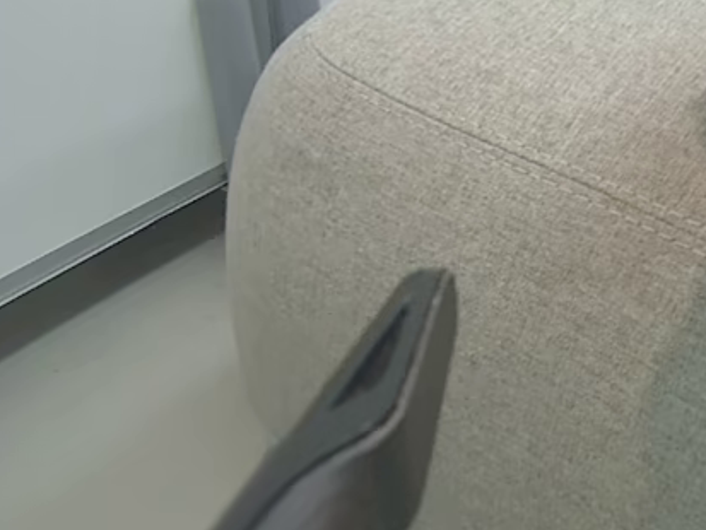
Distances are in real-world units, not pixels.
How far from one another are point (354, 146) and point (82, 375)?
1.270 ft

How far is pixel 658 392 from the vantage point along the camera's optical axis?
0.856ft

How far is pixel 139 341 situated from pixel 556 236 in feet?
1.50

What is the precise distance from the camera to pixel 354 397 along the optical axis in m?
0.09

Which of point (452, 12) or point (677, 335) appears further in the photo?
point (452, 12)

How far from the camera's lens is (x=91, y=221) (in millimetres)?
665

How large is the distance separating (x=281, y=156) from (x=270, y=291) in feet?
0.20

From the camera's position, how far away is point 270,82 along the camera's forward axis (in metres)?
0.38

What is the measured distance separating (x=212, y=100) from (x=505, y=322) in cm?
45.2

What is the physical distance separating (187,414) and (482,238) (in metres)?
0.38

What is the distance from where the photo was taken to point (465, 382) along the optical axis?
317mm

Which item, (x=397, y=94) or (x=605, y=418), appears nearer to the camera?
(x=605, y=418)

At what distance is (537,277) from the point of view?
285mm

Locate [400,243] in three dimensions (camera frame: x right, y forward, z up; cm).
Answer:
(1.9, 32.1, 0.8)

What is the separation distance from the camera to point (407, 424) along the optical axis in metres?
0.09

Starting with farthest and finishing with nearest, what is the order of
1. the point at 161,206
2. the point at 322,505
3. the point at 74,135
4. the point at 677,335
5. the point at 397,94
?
the point at 161,206, the point at 74,135, the point at 397,94, the point at 677,335, the point at 322,505

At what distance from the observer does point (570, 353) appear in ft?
0.92

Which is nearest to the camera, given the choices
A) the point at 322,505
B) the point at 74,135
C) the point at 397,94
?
the point at 322,505

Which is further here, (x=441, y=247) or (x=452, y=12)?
(x=452, y=12)

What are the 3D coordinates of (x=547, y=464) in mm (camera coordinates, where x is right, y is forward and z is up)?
(72, 306, -75)

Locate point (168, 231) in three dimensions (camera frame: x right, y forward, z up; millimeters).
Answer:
(-147, 771, 29)

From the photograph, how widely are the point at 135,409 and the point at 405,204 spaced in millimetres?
369

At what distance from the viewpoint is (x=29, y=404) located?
2.086 ft
